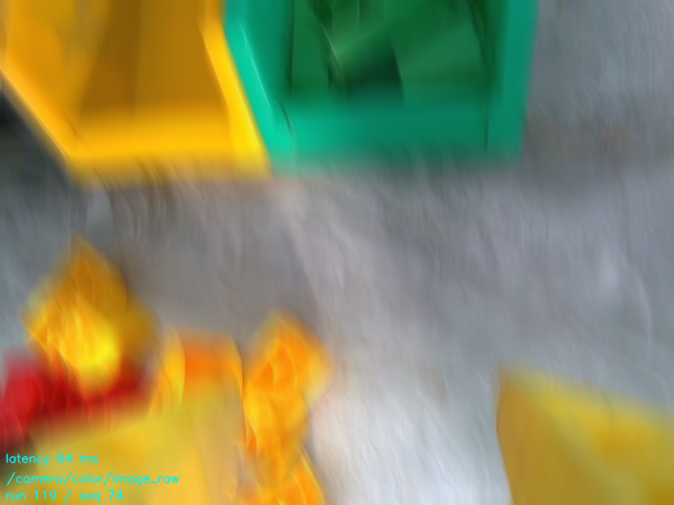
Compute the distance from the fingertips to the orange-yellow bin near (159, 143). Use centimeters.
~19.4 cm.
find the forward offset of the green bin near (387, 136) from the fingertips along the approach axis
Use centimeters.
~13.5 cm.
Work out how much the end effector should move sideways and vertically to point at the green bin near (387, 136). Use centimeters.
Right 1.0 cm, up 2.5 cm.
